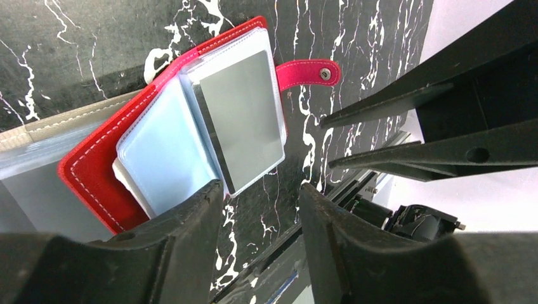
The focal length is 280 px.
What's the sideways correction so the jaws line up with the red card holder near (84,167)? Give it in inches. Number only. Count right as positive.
-2.4

